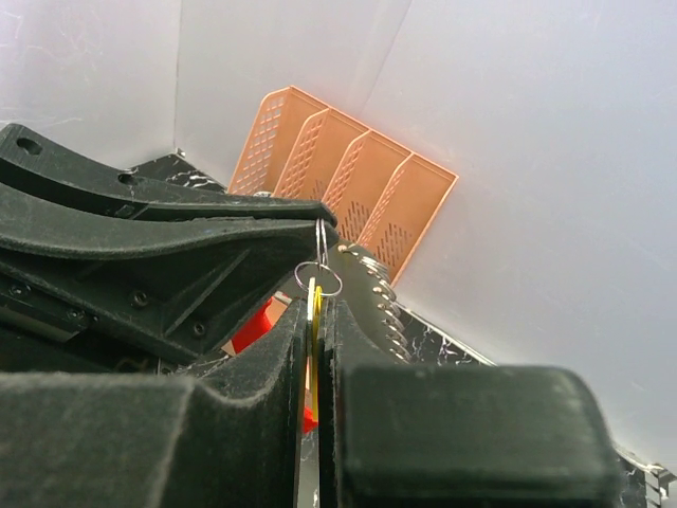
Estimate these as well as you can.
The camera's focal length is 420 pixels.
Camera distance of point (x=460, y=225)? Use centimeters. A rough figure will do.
71 cm.

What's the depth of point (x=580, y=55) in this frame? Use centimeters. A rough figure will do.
53 cm.

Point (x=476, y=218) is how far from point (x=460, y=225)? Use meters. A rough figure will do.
0.03 m.

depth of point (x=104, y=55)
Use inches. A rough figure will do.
28 in.

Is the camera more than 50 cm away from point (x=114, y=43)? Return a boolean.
True

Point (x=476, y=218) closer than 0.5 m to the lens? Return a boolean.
False

